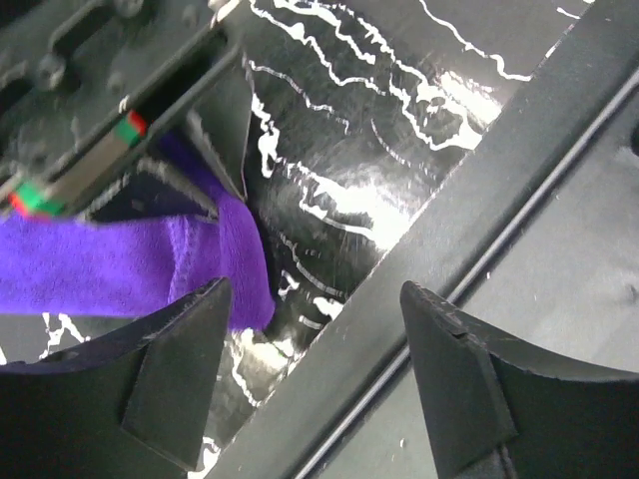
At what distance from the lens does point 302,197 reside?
191 millimetres

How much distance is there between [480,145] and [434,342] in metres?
0.114

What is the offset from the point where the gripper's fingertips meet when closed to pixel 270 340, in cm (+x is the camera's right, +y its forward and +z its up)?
(-2.3, 4.5, -2.9)

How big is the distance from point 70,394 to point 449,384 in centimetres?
8.4

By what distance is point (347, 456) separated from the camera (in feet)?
0.630

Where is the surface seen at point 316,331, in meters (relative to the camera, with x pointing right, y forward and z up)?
(-0.002, 0.192, -0.044)

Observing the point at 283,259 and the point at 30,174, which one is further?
the point at 283,259

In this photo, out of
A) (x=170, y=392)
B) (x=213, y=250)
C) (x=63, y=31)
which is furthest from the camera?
(x=213, y=250)

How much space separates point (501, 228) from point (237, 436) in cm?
16.8

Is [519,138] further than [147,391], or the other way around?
[519,138]

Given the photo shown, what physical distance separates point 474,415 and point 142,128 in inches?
3.75

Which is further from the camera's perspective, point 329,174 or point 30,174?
point 329,174

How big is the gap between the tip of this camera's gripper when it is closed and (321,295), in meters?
0.043

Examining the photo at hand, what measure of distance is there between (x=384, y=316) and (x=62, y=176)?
0.151 metres

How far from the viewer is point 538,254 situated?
0.183 m

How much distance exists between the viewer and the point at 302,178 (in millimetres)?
191

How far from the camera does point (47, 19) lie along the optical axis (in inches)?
2.84

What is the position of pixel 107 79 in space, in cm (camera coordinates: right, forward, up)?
(-4.2, 7.7, 3.3)

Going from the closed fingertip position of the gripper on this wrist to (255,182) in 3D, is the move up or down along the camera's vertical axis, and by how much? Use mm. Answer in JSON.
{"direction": "up", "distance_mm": 49}

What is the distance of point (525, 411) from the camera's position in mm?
63

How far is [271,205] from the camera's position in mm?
192

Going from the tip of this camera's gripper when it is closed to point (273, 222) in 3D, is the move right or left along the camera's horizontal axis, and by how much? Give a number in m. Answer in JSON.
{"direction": "left", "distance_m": 0.022}

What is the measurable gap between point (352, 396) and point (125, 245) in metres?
0.136

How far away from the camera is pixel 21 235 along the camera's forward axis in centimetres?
19.2

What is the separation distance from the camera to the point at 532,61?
18.2 cm

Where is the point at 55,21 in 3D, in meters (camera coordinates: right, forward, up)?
(-0.050, 0.072, 0.042)

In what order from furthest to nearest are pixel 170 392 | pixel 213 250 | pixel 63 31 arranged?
pixel 213 250, pixel 170 392, pixel 63 31
